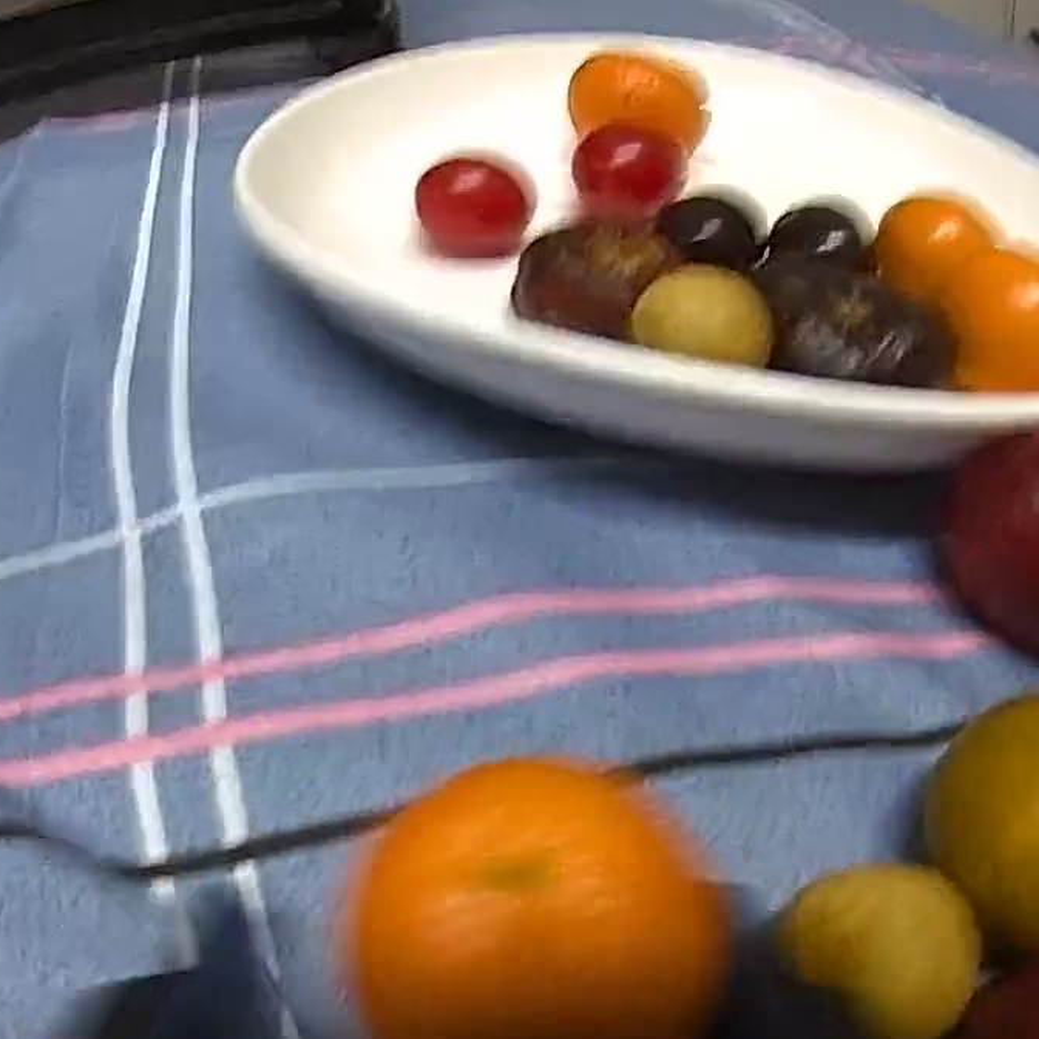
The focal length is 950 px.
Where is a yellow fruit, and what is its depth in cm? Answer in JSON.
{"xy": [896, 942], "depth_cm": 10.3}
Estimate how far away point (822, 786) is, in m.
0.138
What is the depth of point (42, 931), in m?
0.117
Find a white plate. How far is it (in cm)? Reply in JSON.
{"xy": [329, 175], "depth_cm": 24.0}
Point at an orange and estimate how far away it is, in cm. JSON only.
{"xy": [534, 920], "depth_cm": 9.5}
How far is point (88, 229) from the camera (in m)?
0.260
